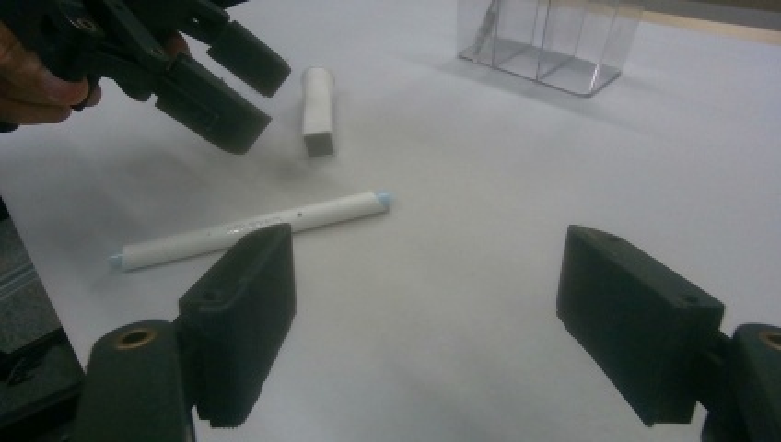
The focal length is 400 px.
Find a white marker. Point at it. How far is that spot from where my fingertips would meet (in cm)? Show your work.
Where the fingertips would meet: pixel (421, 244), depth ≈ 11.2 cm
White marker: pixel (194, 244), depth ≈ 20.7 cm
Forward = object depth − fingertip depth = 20.7 − 11.2 = 9.5 cm
Right of the fingertips ≈ -11.0 cm
Down from the fingertips ≈ 0.5 cm
Straight-line distance = √(forward² + right² + down²) = √(9.5² + (-11.0)² + 0.5²) = 14.5 cm
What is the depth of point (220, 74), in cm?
37.5
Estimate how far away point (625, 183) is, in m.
0.227
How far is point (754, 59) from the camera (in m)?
0.316
